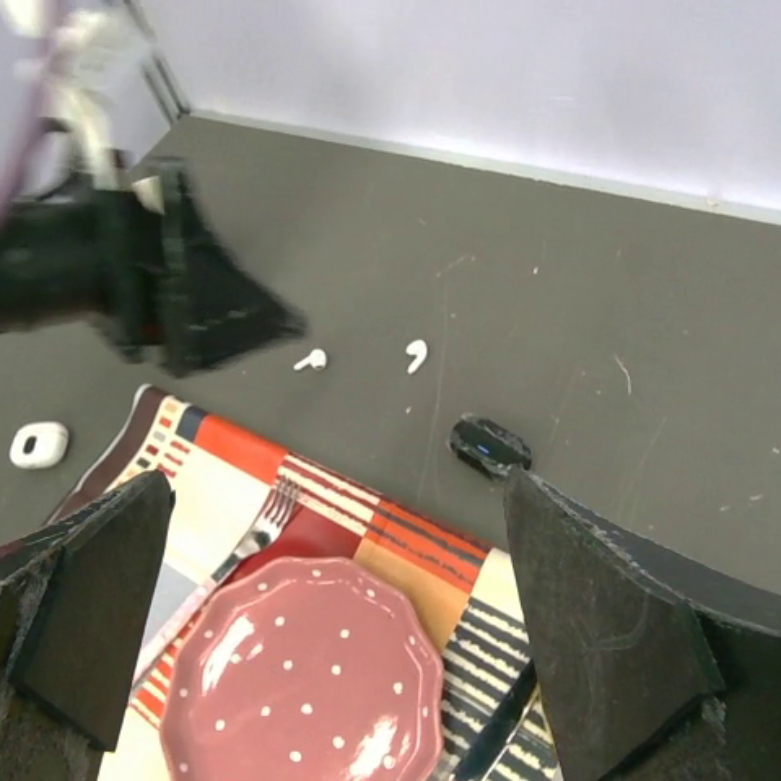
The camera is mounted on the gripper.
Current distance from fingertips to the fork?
Roughly 38.5 centimeters.

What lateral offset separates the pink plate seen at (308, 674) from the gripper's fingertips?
Left by 2.7 centimeters.

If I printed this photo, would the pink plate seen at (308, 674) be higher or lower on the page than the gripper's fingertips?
Lower.

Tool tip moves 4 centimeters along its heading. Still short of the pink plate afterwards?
Yes.

